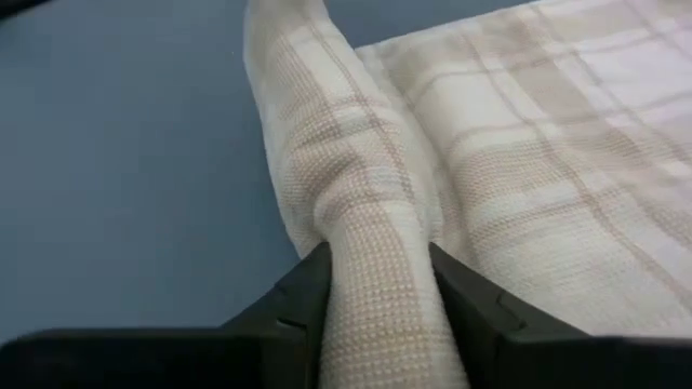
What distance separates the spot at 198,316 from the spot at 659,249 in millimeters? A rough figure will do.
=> 177
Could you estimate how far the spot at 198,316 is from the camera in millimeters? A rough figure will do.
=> 123
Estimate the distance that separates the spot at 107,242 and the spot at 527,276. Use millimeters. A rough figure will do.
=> 174
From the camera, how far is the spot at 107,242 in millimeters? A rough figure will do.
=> 151
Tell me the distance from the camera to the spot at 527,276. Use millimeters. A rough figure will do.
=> 132
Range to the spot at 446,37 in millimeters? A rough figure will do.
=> 195
